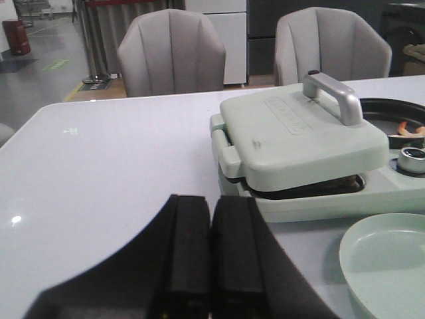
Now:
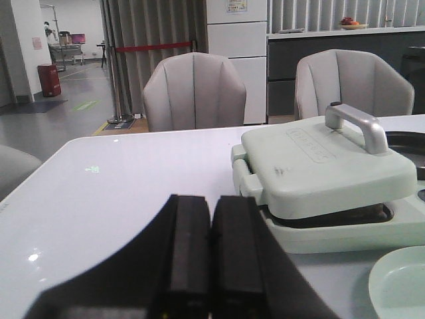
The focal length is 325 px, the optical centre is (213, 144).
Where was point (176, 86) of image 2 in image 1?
[153, 46]
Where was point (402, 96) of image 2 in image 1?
[379, 56]
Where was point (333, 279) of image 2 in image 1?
[307, 245]
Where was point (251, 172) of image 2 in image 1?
[230, 143]
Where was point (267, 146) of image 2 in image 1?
[246, 117]
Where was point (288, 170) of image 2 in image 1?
[266, 143]
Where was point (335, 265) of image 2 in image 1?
[309, 232]
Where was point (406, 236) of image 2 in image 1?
[375, 204]
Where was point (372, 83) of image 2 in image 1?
[351, 43]
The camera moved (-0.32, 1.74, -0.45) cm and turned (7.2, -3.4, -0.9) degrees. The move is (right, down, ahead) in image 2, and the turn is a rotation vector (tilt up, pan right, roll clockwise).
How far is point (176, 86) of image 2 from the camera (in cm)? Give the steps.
Same point in image 1: (153, 46)
Lens distortion: small
Without the rotation = (153, 46) rotated by (-7.2, 3.4, 0.9) degrees = (175, 89)
Shift in y = 89 - 86 = 3 px, too small to triangulate
Depth ~ 159.6 cm
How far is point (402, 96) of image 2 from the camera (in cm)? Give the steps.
Same point in image 1: (379, 56)
Lens distortion: small
Without the rotation = (379, 56) rotated by (-7.2, 3.4, 0.9) degrees = (401, 99)
Shift in y = 99 - 96 = 3 px, too small to triangulate
Depth ~ 129.9 cm
